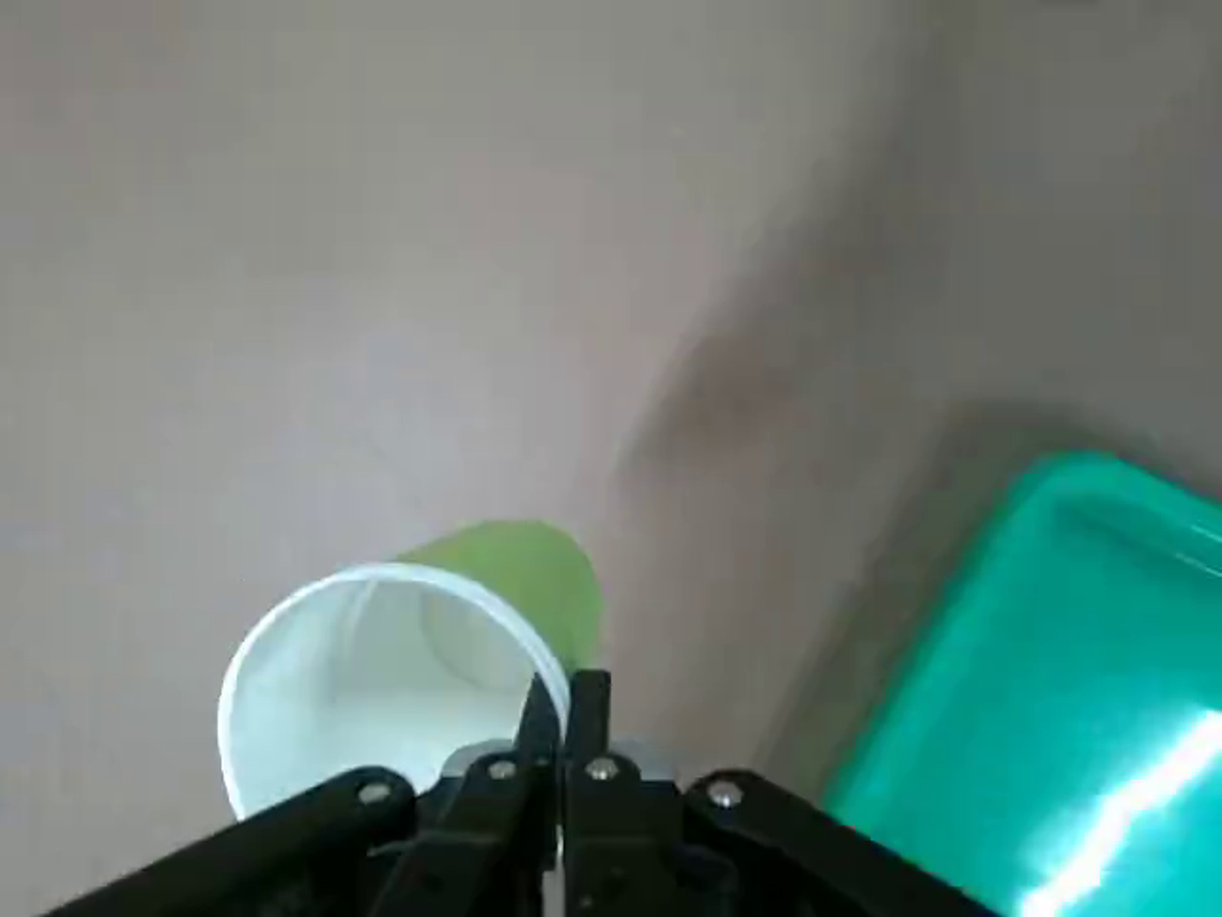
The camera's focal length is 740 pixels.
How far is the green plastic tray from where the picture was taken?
351 millimeters
